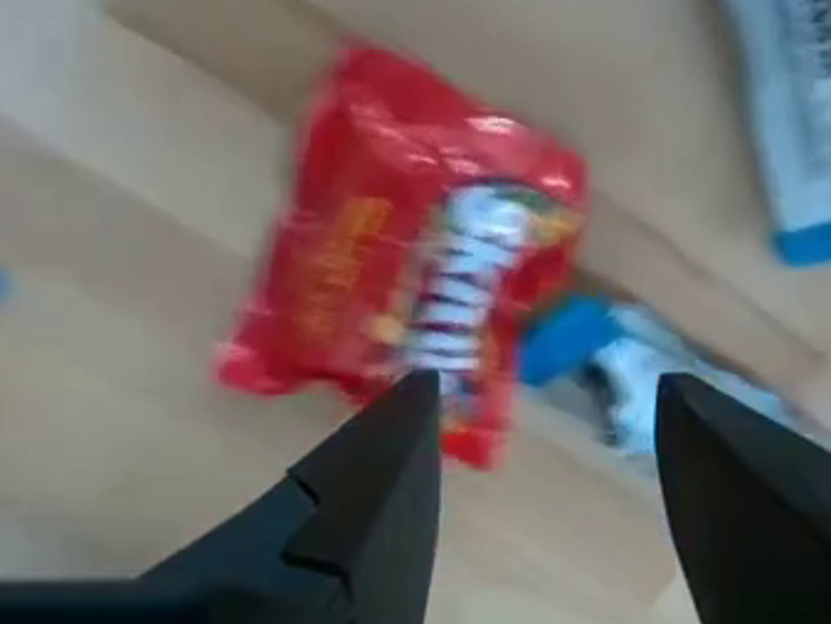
For the hand to aim right at the red packet, up or down according to its camera? Tell me briefly.
Up, in its own frame.

how much further forward from the fingertips to the red packet
Tell me briefly.
Roughly 6.2 cm.

Align with the red packet: left or right? Tell me briefly.
That's left.

